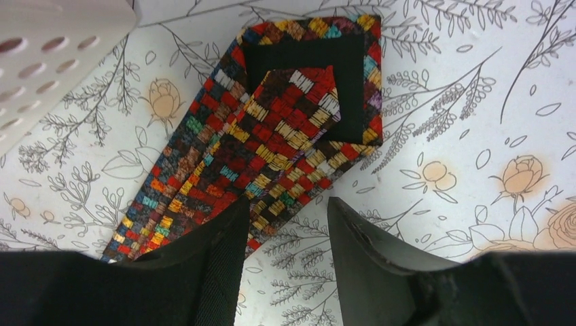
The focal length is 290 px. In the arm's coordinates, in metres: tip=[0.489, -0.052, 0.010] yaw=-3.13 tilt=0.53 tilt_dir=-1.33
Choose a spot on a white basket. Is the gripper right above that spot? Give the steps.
White basket: at (60, 34)
Going straight down, the gripper lands at: (289, 202)
Error right in the picture ~ -0.069 m
Error up in the picture ~ 0.078 m
Picture right, in the arm's axes = (cos(yaw), sin(yaw)) = (cos(-3.13), sin(-3.13)) = (-1.000, -0.012)
Picture up, in the arm's axes = (-sin(yaw), cos(yaw)) = (0.012, -1.000)
Move = error right * picture right + error up * picture up = -0.069 * (-1.000, -0.012) + 0.078 * (0.012, -1.000) = (0.070, -0.077) m
Goal = tip + move = (0.489, -0.052) + (0.070, -0.077) = (0.559, -0.129) m
Distance to move = sqrt(0.070**2 + (-0.077)**2) = 0.104 m
Lined up (within 0.02 m)? 0.104 >= 0.02, so no
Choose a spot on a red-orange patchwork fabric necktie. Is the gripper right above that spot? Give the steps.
Red-orange patchwork fabric necktie: at (278, 128)
Going straight down, the gripper lands at: (289, 202)
Error right in the picture ~ -0.004 m
Error up in the picture ~ 0.040 m
Picture right, in the arm's axes = (cos(yaw), sin(yaw)) = (cos(-3.13), sin(-3.13)) = (-1.000, -0.012)
Picture up, in the arm's axes = (-sin(yaw), cos(yaw)) = (0.012, -1.000)
Move = error right * picture right + error up * picture up = -0.004 * (-1.000, -0.012) + 0.040 * (0.012, -1.000) = (0.004, -0.040) m
Goal = tip + move = (0.489, -0.052) + (0.004, -0.040) = (0.493, -0.092) m
Distance to move = sqrt(0.004**2 + (-0.040)**2) = 0.040 m
Lined up (within 0.02 m)? 0.040 >= 0.02, so no
